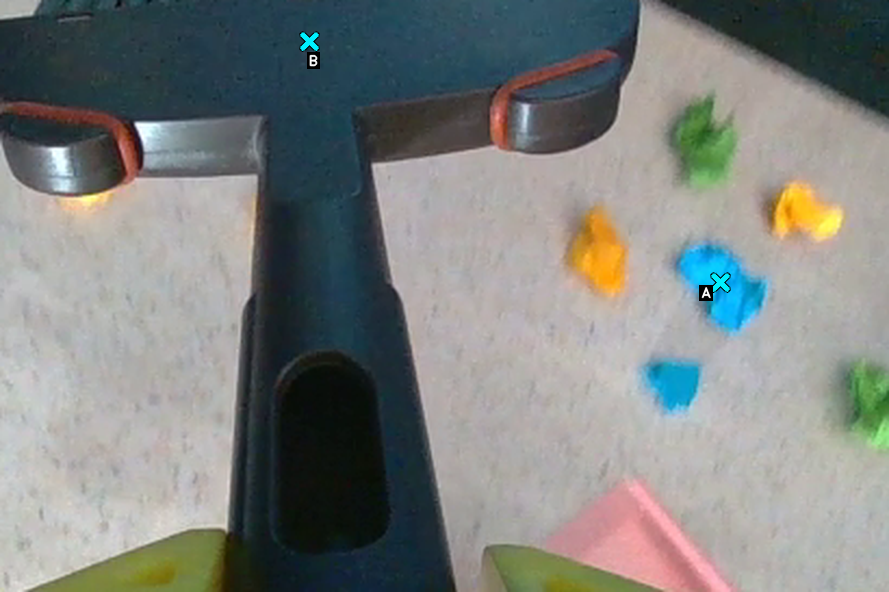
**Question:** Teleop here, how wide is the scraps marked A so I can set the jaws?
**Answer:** Something like 1.3 in.

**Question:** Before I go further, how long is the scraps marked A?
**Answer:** Somewhere around 2.3 in.

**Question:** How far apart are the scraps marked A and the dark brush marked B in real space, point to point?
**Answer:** 17.1 in or so.

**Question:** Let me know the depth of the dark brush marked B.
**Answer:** The camera is 6.0 in from the dark brush marked B.

